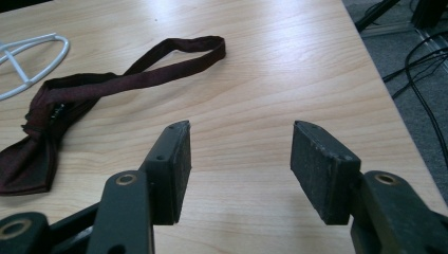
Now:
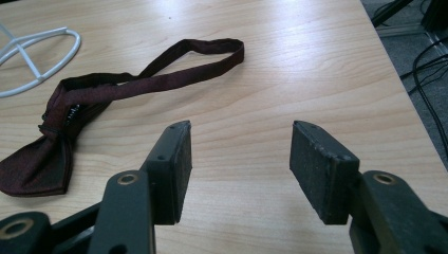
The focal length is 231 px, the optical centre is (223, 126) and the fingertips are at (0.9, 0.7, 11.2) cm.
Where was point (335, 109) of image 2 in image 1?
[312, 98]
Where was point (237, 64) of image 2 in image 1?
[218, 60]
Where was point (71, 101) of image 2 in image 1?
[52, 99]
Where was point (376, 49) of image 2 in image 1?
[353, 39]
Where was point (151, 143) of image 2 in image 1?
[135, 139]
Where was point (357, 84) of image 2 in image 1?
[334, 73]
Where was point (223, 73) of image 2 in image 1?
[205, 69]
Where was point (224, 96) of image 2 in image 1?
[206, 91]
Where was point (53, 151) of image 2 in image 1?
[37, 151]
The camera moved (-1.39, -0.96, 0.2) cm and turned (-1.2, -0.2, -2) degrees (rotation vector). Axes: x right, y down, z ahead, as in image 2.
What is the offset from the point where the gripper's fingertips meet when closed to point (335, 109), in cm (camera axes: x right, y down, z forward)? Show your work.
In image 1: (312, 98)
Lens distortion: small
Corrected for the turn = (312, 98) rotated by (1.2, 0.2, 2) degrees = (314, 96)
Parallax in x = 314 − 335 = -21 px
Pixels from centre = 314 − 223 = 91 px
Depth = (focal length × move right − pixels from centre × move ahead) ÷ parallax = (231 × (-1.39) − 91 × 0.2) ÷ (-21) = (-321.09 − 18.2) ÷ (-21) = -339.29 ÷ (-21) = 16.2 cm
Right of the camera = (x − centre x) × depth ÷ focal length = (335 − 223) × 16.2 ÷ 231 = 7.9 cm
Down from the camera = (y − centre y) × depth ÷ focal length = (109 − 126) × 16.2 ÷ 231 = -1.2 cm
Offset = (right, down, depth) − fingertips = (7.9, -1.2, 16.2) − (0.9, 0.7, 11.2) = (7.0, -1.9, 5.0) cm
Would closing now pinch that exact spot? no
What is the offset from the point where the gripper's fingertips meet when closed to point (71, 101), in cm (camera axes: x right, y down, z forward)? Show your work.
In image 1: (52, 99)
Lens distortion: small
Corrected for the turn = (52, 99) rotated by (1.2, 0.2, 2) degrees = (54, 88)
Parallax in x = 54 − 71 = -17 px
Pixels from centre = 54 − 223 = -169 px
Depth = (focal length × move right − pixels from centre × move ahead) ÷ parallax = (231 × (-1.39) − (-169) × 0.2) ÷ (-17) = (-321.09 − (-33.8)) ÷ (-17) = -287.29 ÷ (-17) = 16.9 cm
Right of the camera ≈ -11.3 cm
Down from the camera ≈ -1.9 cm
Offset = (right, down, depth) − fingertips = (-11.3, -1.9, 16.9) − (0.9, 0.7, 11.2) = (-12.2, -2.6, 5.7) cm
Would closing now pinch that exact spot? no
